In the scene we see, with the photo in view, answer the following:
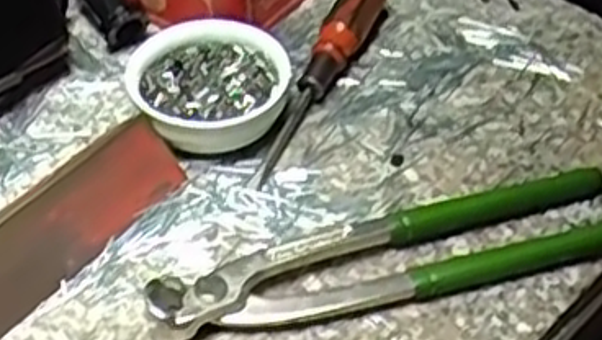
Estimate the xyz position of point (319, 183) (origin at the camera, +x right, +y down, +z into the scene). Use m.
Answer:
(0.008, 0.006, 0.452)

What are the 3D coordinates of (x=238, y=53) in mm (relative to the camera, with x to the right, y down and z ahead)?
(-30, -56, 489)

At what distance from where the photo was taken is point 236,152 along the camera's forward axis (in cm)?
46.3

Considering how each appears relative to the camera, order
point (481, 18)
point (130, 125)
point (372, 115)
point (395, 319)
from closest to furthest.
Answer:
point (395, 319) → point (130, 125) → point (372, 115) → point (481, 18)

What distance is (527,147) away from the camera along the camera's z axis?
1.545 feet

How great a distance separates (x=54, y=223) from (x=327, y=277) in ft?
0.371

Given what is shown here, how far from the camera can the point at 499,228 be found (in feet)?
1.432

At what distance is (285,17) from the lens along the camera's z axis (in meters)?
0.546

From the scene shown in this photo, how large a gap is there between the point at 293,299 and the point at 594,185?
0.143 meters

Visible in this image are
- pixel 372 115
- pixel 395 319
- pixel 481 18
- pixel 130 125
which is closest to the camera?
pixel 395 319

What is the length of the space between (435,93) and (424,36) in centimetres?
4.7

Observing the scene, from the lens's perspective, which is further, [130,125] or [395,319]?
[130,125]

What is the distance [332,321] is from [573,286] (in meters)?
0.099

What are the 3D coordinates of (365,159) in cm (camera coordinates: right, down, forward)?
(2.9, -0.5, 46.4)

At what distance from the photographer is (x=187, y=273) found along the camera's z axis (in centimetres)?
41.4

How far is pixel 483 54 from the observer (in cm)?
52.0

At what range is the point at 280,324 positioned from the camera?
1.299ft

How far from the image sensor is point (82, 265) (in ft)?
1.368

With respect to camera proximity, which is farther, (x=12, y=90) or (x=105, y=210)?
(x=12, y=90)

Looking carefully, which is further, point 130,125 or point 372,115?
point 372,115

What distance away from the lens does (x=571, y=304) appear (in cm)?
41.1

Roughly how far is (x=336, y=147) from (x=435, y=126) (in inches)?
1.96

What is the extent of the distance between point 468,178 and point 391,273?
0.209 ft
